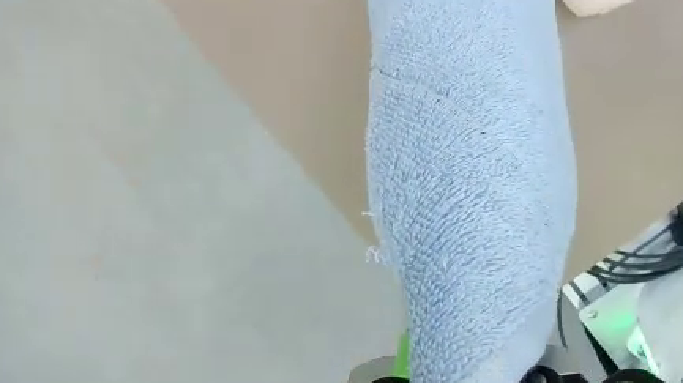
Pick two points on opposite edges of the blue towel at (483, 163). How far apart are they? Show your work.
Actual span ≈ 5.0 cm
Opposite edges: (367, 168), (574, 160)
Apparent span = √((574 - 367)² + (168 - 160)²) = 207 px
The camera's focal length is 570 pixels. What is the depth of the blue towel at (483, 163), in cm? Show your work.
Distance from the camera = focal length · actual span / apparent span = 570 · 5.0 / 207 = 13.8 cm
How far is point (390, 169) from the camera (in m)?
0.133
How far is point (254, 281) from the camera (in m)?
1.531
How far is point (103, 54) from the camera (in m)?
1.408
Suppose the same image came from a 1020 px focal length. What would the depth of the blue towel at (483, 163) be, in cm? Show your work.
Distance from the camera = focal length · actual span / apparent span = 1020 · 5.0 / 207 = 24.6 cm
